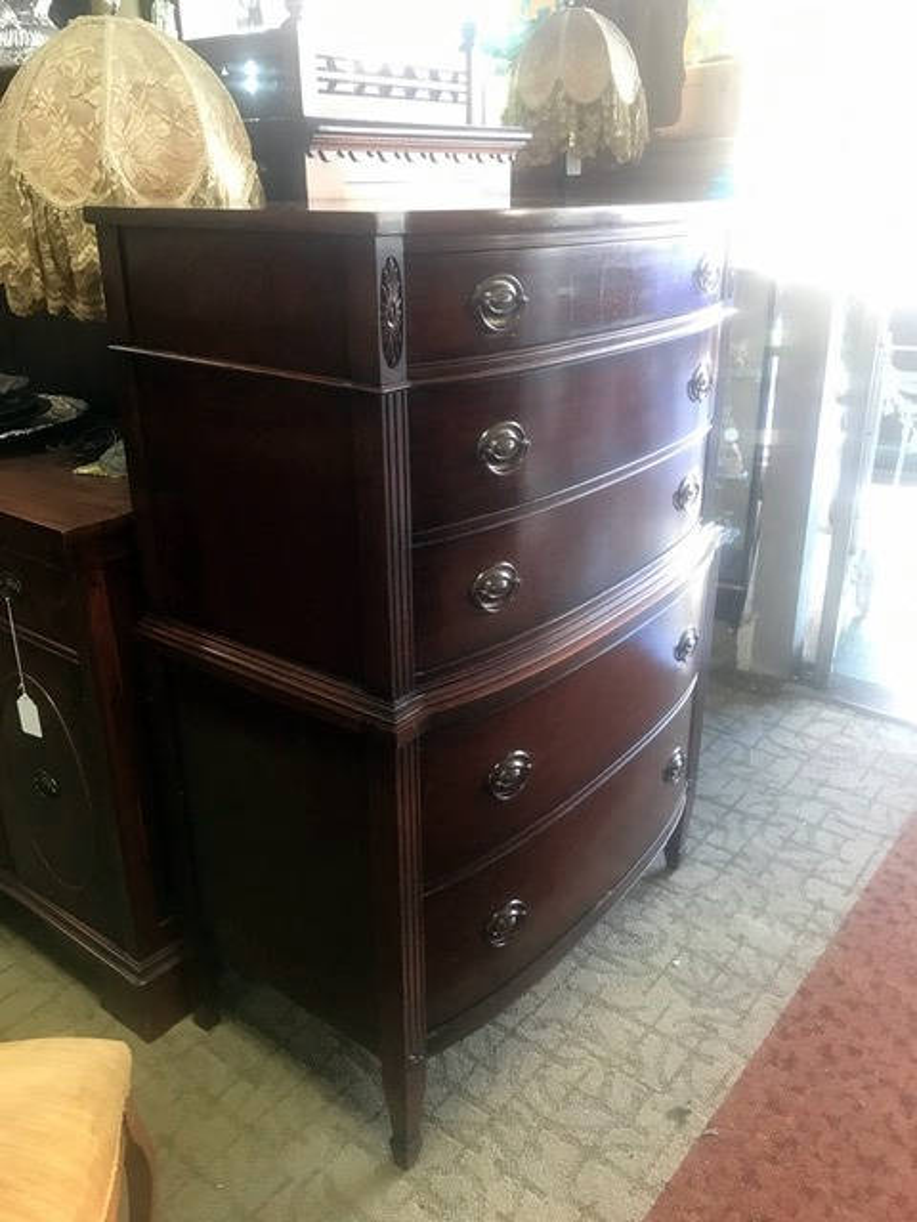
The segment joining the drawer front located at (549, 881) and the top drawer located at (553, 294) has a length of 94 centimeters.
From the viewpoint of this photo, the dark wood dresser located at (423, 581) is 204 centimeters away.
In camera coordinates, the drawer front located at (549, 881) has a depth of 244 centimeters.
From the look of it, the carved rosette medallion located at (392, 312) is 187 centimeters from the camera.
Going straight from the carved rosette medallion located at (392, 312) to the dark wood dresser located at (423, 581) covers 37 centimeters.
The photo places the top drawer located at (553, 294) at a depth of 206 centimeters.
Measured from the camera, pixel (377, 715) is 205 centimeters away.
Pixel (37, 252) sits 232 centimeters from the camera.
